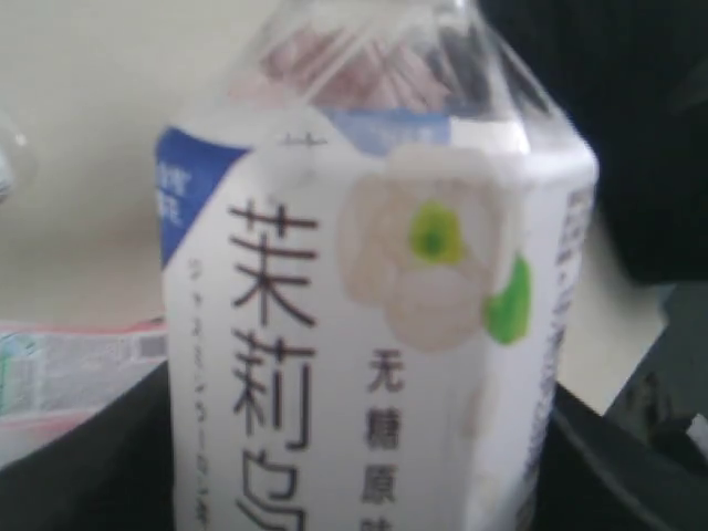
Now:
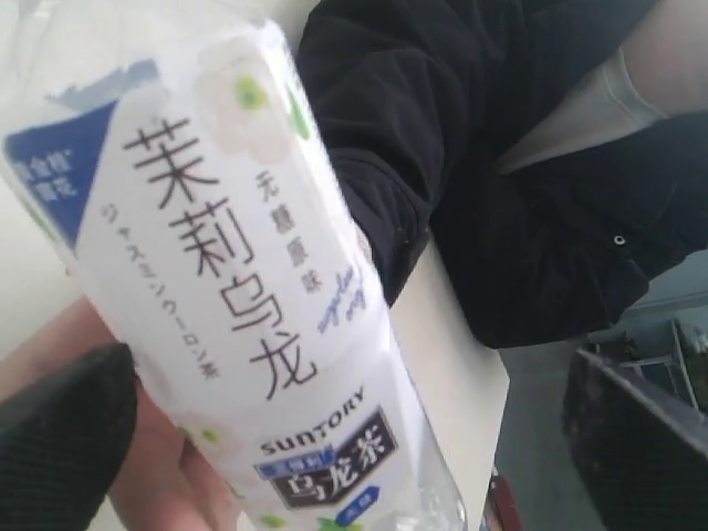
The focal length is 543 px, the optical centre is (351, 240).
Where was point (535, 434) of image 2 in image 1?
out of view
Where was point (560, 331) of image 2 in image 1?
out of view
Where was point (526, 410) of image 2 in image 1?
out of view
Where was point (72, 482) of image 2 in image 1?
on the gripper
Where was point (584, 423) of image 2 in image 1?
on the gripper
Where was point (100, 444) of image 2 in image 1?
on the gripper
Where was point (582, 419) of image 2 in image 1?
on the gripper
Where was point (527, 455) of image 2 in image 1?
out of view
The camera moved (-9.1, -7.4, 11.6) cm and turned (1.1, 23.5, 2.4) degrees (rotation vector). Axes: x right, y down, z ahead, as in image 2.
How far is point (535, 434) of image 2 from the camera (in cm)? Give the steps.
Match in image 1: out of view, so can't triangulate
Depth by eye ≈ 255.6 cm
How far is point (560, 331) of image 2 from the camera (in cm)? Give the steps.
Match in image 1: out of view, so can't triangulate
Depth by eye ≈ 56.2 cm
